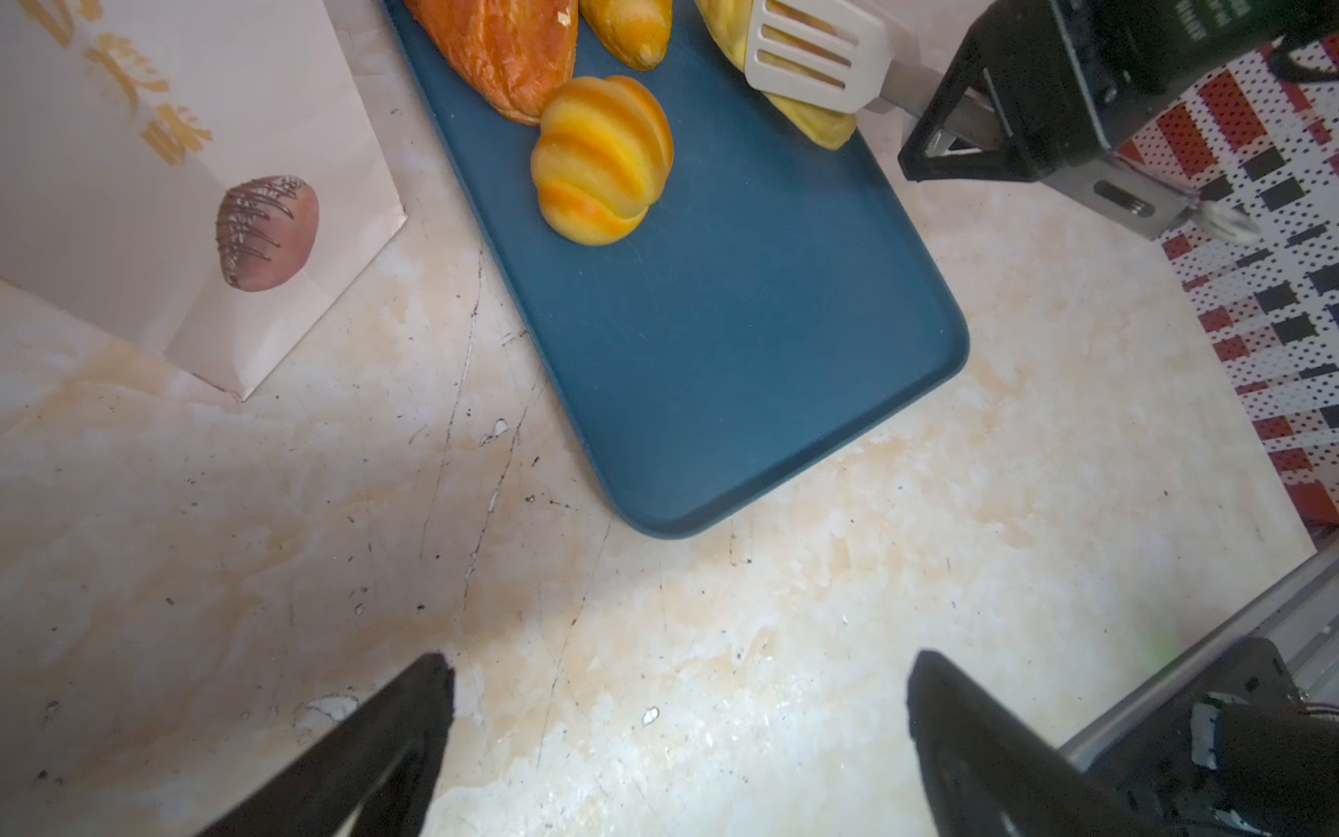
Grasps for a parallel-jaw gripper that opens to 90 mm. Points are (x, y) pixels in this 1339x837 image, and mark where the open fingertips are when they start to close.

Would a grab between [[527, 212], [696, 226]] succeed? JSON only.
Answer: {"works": false, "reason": "slips"}

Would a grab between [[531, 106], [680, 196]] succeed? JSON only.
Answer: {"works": true}

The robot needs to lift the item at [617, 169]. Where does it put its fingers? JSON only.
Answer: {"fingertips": [[542, 95], [663, 223]]}

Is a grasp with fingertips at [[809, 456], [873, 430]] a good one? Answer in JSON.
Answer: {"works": false, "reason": "too_narrow"}

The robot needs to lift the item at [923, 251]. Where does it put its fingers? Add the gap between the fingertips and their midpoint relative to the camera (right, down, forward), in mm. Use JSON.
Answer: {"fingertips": [[815, 418], [849, 478]], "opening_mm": 38, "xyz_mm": [87, 20, 270]}

